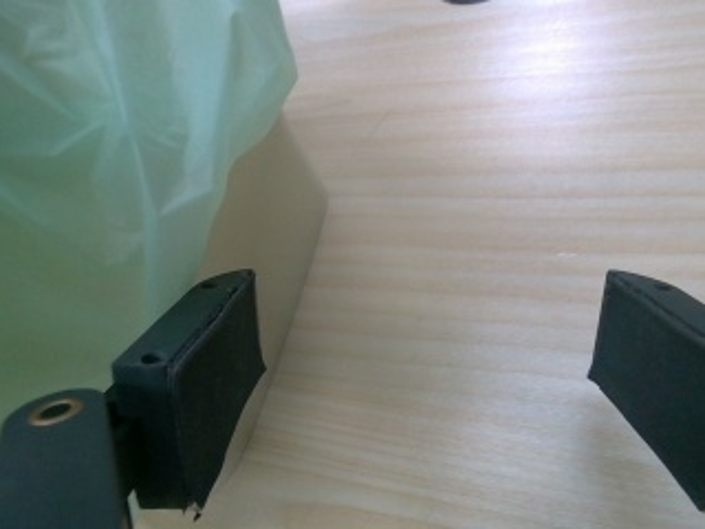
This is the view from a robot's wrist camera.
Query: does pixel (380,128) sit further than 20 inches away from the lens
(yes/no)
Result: no
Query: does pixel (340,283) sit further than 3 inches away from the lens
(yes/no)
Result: yes
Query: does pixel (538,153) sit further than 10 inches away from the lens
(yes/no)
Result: no
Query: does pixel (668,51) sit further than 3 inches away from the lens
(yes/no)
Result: yes
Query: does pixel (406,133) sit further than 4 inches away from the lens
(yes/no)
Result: yes
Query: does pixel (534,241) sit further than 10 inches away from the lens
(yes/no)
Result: no
